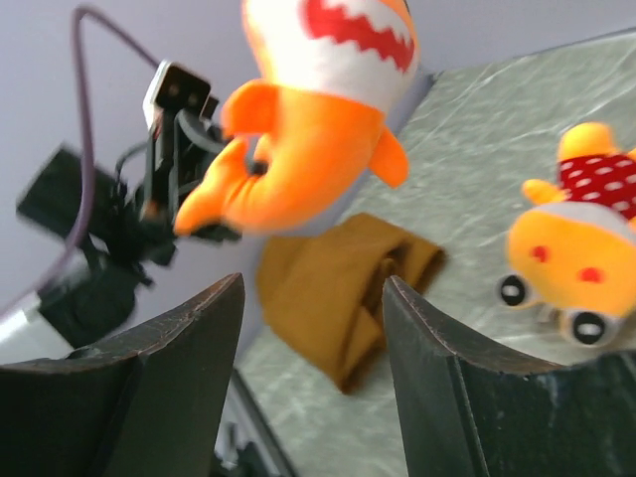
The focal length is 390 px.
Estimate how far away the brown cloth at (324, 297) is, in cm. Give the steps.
Physical size ≈ 24.0 cm
Opposite edges: (291, 347), (378, 218)
Apparent size = √((378 − 291)² + (347 − 218)²) = 156 px
Depth = focal length × physical size / apparent size = 390 × 24.0 / 156 = 60.0 cm
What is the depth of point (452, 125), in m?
0.661
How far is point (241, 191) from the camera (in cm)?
23.4
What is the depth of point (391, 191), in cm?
68.0
